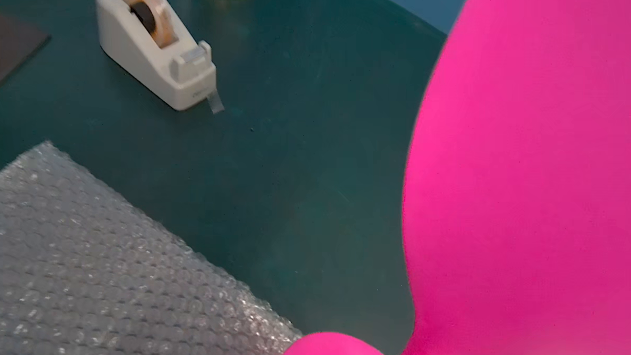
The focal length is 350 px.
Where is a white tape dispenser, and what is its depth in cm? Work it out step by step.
Pixel: (147, 42)
Opposite edges: (132, 74), (184, 26)
Apparent size = √((184 - 132)² + (74 - 26)²) = 71 px
Physical size ≈ 6.0 cm
Distance = focal length · physical size / apparent size = 350 · 6.0 / 71 = 29.6 cm
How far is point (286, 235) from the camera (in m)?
0.266
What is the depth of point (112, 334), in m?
0.208
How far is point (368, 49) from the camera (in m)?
0.409
